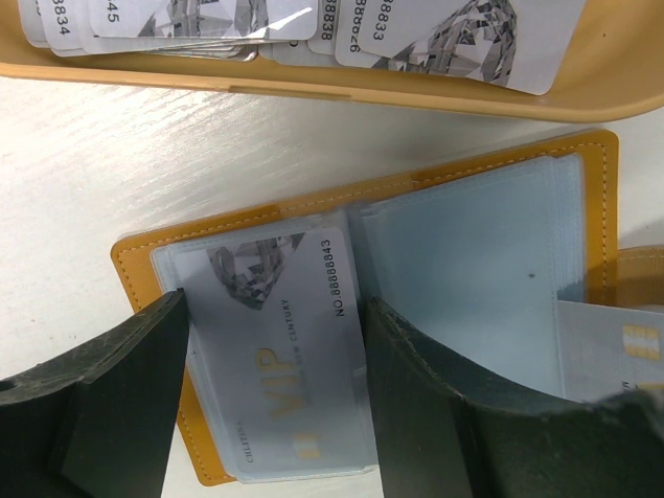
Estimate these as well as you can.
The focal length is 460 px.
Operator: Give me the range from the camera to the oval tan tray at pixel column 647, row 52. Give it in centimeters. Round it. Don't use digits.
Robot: eleven centimetres
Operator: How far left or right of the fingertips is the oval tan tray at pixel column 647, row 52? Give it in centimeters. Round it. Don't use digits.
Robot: right nine centimetres
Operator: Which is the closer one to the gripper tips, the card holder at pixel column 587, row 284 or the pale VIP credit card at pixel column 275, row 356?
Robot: the pale VIP credit card
